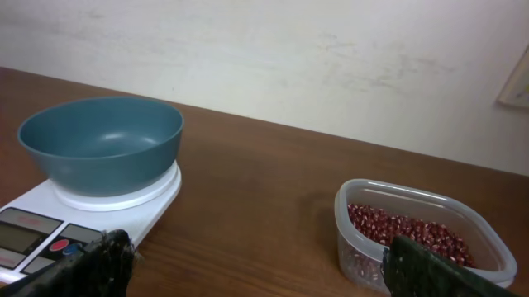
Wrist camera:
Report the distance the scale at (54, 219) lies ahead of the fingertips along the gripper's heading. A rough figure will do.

15 cm

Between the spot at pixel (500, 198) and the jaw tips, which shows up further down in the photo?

The jaw tips

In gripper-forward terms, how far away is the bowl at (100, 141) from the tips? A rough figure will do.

27 cm

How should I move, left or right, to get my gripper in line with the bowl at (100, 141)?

Left

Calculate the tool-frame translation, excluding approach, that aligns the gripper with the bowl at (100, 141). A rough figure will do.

Left 23 cm and down 8 cm

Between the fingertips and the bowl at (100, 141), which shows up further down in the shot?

The fingertips

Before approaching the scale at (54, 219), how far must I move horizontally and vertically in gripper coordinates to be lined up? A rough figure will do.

Left 22 cm and down 11 cm

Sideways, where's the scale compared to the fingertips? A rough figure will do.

Left 22 cm

